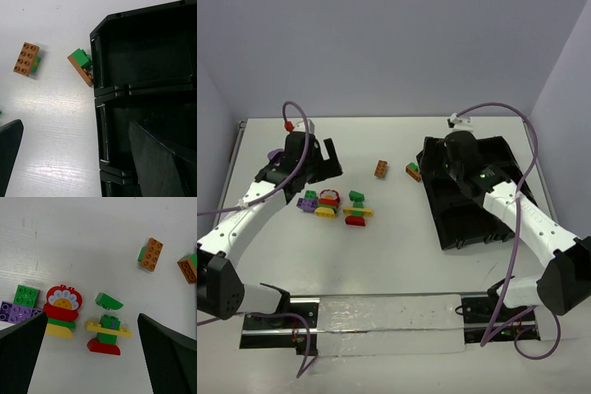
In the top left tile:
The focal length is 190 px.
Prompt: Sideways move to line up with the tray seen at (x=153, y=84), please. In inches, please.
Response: right 4.1

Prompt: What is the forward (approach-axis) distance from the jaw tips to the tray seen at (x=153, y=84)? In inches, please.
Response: 4.0

